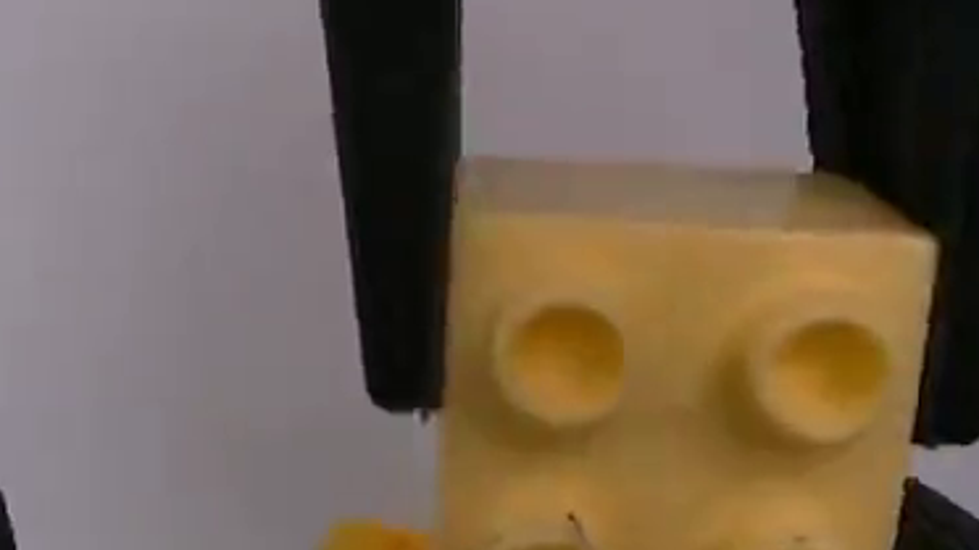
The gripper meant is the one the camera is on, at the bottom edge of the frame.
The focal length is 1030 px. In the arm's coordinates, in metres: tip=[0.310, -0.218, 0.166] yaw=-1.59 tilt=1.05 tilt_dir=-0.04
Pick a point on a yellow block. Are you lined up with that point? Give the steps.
Yellow block: at (675, 443)
Where the gripper would land if lowered straight down: (441, 538)
Error right in the picture ≈ 0.013 m
Error up in the picture ≈ -0.003 m
Picture right, in the arm's axes = (cos(yaw), sin(yaw)) = (cos(-1.59), sin(-1.59)) = (-0.019, -1.000)
Picture up, in the arm's axes = (-sin(yaw), cos(yaw)) = (1.000, -0.019)
Move = error right × picture right + error up × picture up = 0.013 × (-0.019, -1.000) + (-0.003) × (1.000, -0.019) = (-0.003, -0.013) m
Goal = tip + move = (0.310, -0.218) + (-0.003, -0.013) = (0.307, -0.231) m
Distance to move = √((-0.003)² + (-0.013)²) = 0.013 m
Lined up (within 0.02 m)? 0.013 < 0.02, so yes
